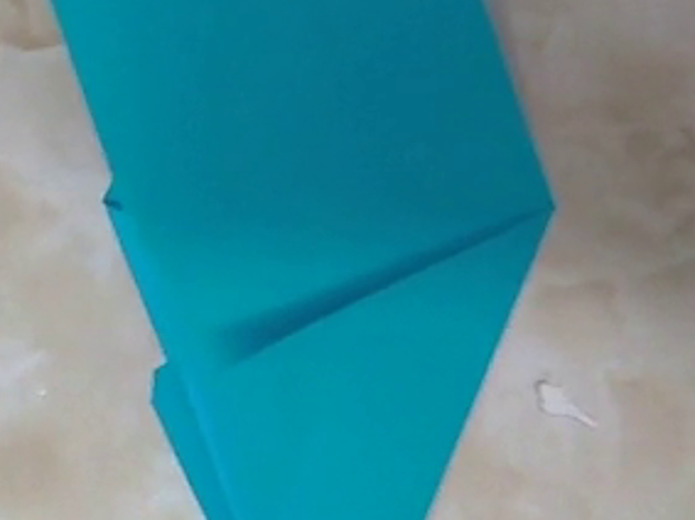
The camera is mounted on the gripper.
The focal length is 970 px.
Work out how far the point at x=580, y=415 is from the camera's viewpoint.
It's about 23.3 centimetres away.
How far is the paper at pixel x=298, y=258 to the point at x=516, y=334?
Around 5.8 centimetres, point to point.
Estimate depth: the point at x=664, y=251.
Around 23.3 centimetres.
